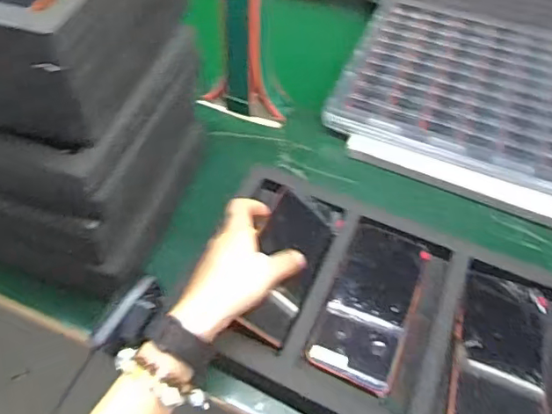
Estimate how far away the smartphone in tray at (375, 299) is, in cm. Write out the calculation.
Endpoints: (398, 232), (343, 379)
Real size ≈ 15.4 cm
Apparent size = √((398 - 343)² + (379 - 232)²) = 157 px
Focal length ≈ 540 px
Distance from the camera = focal length × real size / apparent size = 540 × 15.4 / 157 = 53.0 cm
